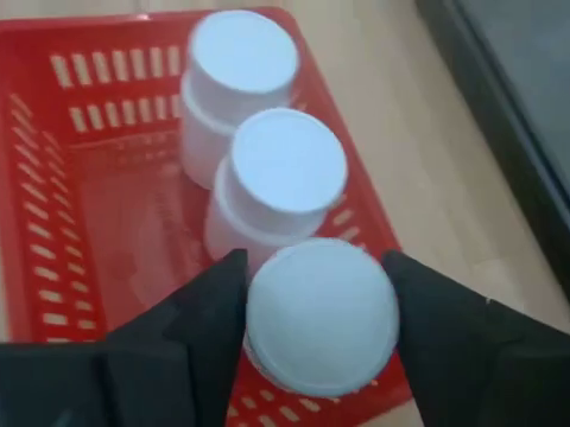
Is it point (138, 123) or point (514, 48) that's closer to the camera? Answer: point (138, 123)
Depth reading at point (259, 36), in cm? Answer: 13.0 centimeters
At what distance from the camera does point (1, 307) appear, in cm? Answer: 14.1 centimeters
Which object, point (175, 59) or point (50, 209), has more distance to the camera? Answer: point (175, 59)
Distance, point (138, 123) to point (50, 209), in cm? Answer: 6.1 centimeters
